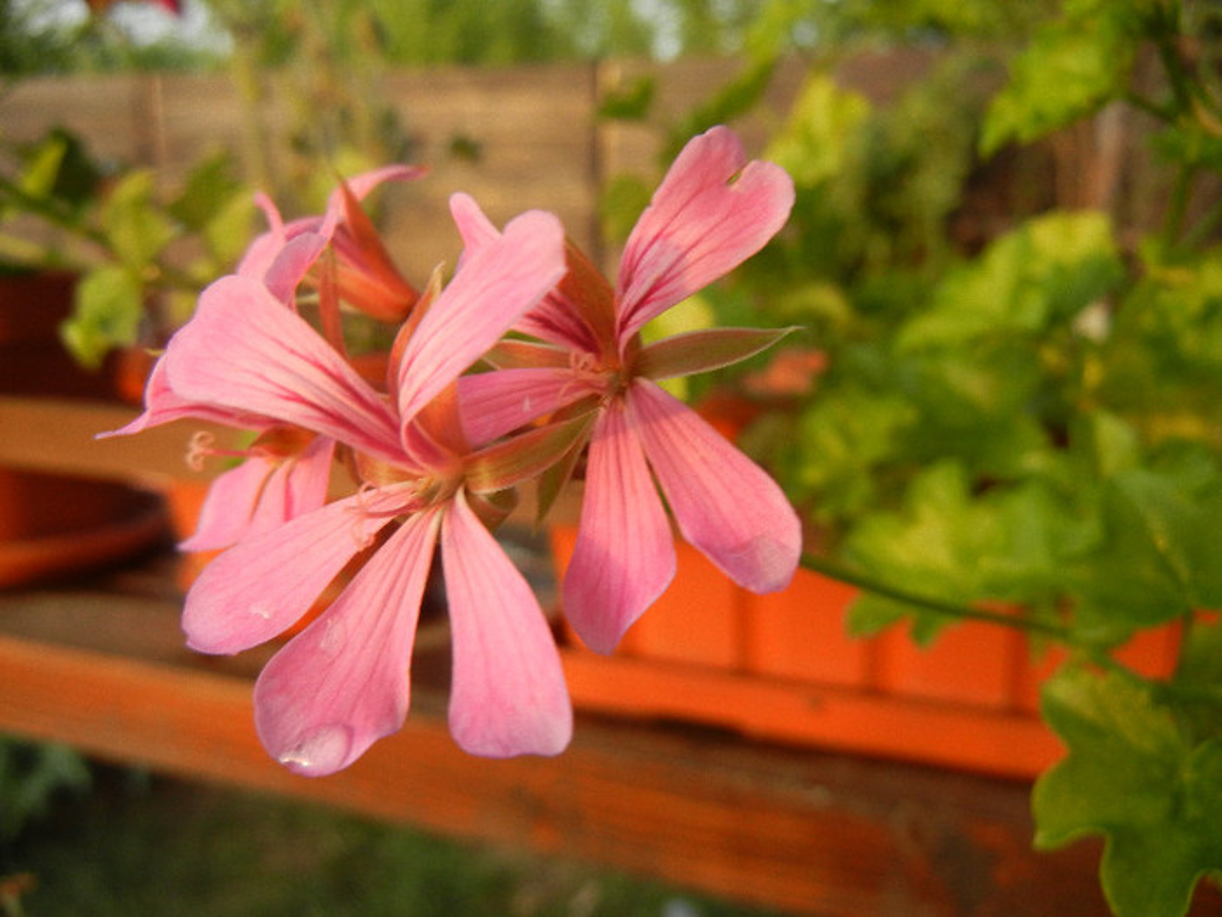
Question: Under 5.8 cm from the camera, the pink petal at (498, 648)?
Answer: No

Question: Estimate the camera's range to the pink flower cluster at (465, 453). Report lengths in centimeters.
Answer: 13.6

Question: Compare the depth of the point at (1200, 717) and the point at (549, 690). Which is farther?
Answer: point at (1200, 717)

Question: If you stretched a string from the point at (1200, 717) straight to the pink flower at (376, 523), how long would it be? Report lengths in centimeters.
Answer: 10.2

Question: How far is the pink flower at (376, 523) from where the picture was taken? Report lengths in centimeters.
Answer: 13.9

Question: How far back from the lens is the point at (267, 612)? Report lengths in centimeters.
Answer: 13.4

